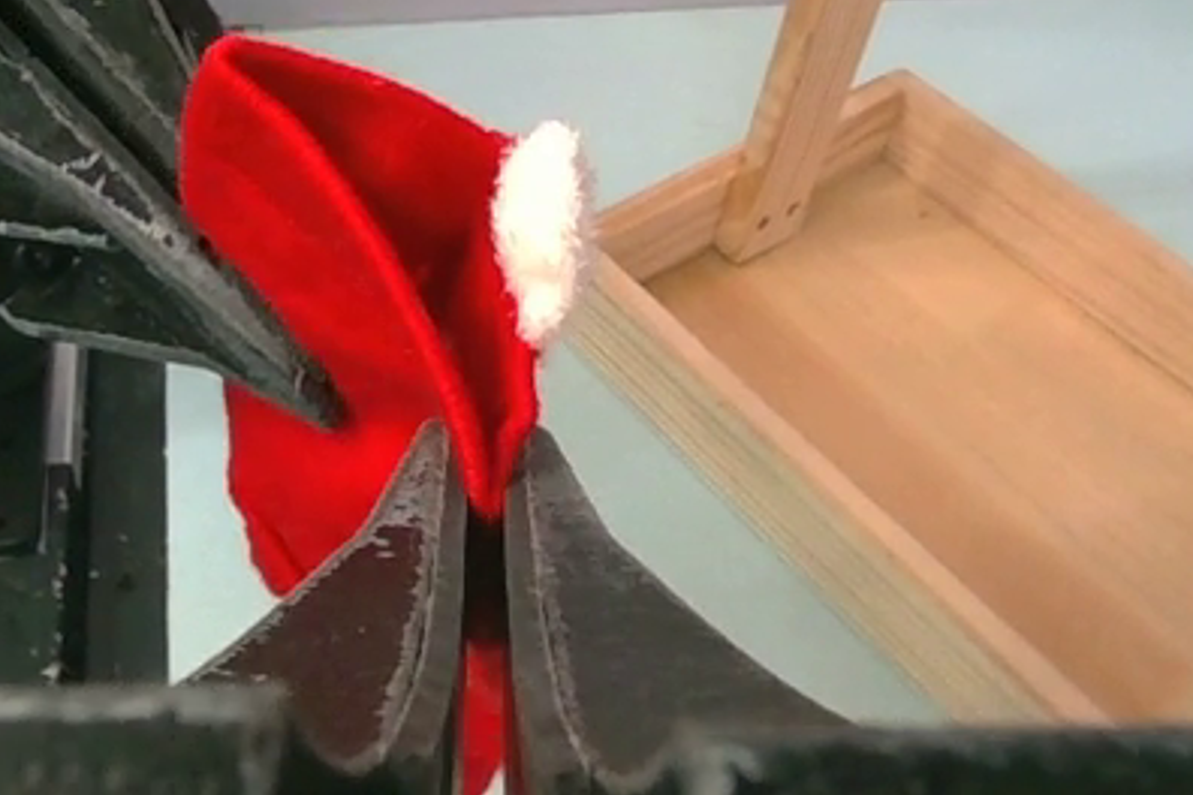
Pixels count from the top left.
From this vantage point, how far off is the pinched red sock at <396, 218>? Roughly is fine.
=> About 15 centimetres
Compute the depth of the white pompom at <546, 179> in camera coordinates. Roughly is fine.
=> About 13 centimetres
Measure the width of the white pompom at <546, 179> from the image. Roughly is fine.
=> About 1 centimetre
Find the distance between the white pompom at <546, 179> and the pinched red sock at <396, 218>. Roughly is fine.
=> About 2 centimetres
